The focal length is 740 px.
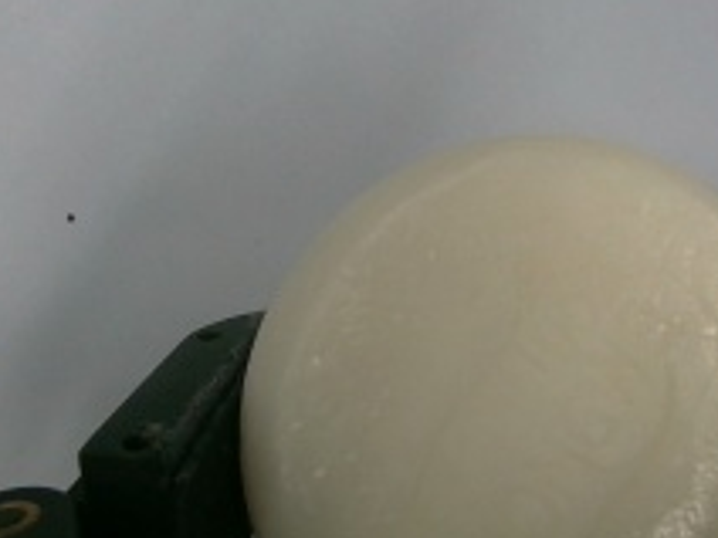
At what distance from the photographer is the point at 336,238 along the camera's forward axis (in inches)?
3.14

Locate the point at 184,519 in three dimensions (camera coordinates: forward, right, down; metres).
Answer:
(0.068, -0.016, 0.023)

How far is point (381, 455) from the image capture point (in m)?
0.070

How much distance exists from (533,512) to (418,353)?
0.019 meters

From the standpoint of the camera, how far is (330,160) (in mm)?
124

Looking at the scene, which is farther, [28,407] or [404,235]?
[28,407]

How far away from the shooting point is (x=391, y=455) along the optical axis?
0.228 ft

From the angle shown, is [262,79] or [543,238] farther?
[262,79]

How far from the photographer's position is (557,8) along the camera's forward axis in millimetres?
125

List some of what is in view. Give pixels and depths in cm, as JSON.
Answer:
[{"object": "round cream soap bar", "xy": [536, 431], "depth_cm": 6.7}]

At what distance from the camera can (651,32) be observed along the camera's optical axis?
0.121 meters

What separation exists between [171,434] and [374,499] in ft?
0.065

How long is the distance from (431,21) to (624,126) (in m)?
0.037

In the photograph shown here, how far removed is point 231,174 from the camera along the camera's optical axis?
0.409ft

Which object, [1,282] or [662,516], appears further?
[1,282]

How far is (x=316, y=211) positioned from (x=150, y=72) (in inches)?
1.45

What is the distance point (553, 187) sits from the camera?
0.075 metres

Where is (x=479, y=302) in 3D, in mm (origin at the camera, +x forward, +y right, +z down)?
(72, 12, 3)
